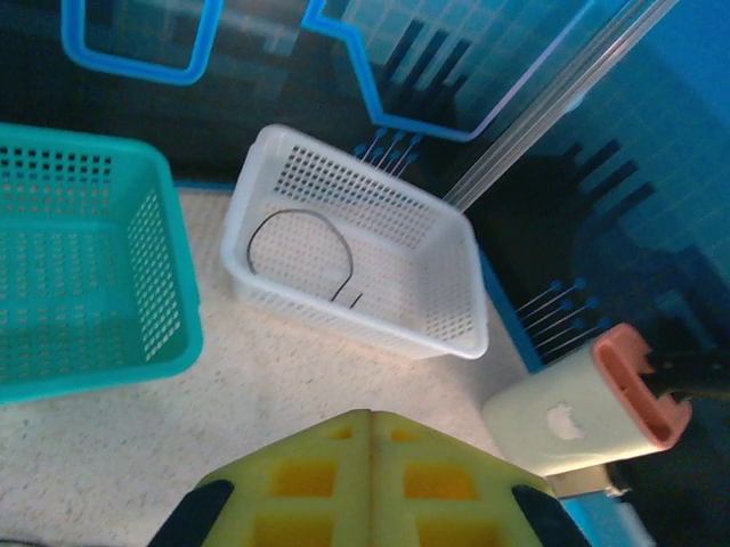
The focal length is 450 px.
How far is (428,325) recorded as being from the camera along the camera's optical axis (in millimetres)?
652

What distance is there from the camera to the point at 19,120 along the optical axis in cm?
46.1

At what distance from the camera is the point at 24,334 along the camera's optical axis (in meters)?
0.408

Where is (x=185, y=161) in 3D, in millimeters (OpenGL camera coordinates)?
(-240, 149, -590)

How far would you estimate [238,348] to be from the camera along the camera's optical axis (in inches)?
20.11

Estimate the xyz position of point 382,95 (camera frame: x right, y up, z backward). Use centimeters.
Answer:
(2.5, 24.8, -61.7)

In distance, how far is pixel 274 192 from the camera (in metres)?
0.650

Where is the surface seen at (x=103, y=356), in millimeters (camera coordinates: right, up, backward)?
(-257, -82, -432)

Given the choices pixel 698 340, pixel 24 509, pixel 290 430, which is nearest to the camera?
pixel 24 509

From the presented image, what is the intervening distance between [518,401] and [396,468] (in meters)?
0.572

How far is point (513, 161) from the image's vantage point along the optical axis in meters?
0.804

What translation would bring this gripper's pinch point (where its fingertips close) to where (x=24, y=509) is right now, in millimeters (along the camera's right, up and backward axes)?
(-270, -153, -255)

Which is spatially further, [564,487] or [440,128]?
[440,128]

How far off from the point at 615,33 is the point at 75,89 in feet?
2.305

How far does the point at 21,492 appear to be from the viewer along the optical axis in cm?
35.2

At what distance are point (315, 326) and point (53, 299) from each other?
28.0cm

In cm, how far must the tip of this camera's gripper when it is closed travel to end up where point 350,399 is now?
47.0

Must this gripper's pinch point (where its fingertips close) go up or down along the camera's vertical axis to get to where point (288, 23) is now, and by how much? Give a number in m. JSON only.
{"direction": "up", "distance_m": 0.306}

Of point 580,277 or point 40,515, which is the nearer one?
point 40,515

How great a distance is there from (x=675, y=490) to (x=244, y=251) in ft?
2.247

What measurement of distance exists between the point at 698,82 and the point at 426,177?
41.9 cm

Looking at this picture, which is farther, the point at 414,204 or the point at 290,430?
the point at 414,204

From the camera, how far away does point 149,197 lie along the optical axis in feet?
1.541

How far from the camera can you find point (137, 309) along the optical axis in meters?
0.461

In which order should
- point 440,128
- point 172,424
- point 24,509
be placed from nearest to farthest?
point 24,509 < point 172,424 < point 440,128

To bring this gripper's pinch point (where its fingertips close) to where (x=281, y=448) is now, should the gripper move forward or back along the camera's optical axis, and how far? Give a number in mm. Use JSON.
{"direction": "back", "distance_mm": 20}

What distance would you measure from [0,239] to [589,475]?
73.7cm
